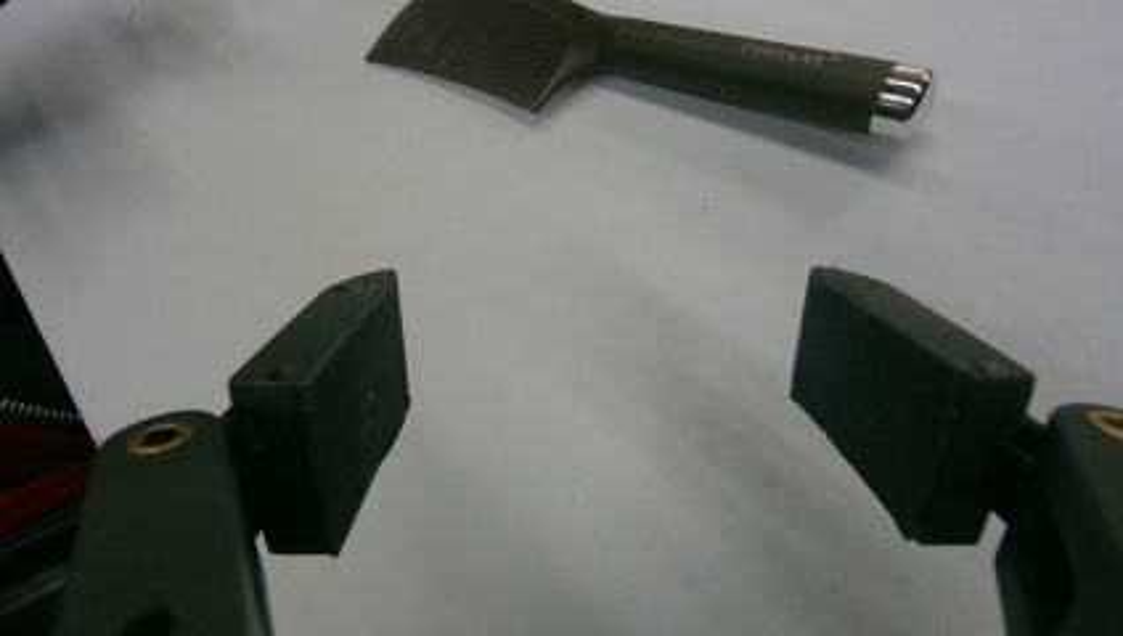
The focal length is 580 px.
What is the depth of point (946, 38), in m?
0.169
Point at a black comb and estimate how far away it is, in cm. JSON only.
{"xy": [509, 46], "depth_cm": 21.9}
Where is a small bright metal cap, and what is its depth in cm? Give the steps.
Pixel: (901, 104)
Edges: (881, 95), (929, 111)
Size in pixels = sqrt((929 - 881)**2 + (111 - 95)**2) = 51 px
Real size ~ 1.2 cm
Distance = focal length * real size / size in pixels = 580 * 1.2 / 51 = 13.6 cm
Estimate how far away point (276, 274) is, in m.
0.213
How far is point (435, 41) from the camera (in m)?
0.239
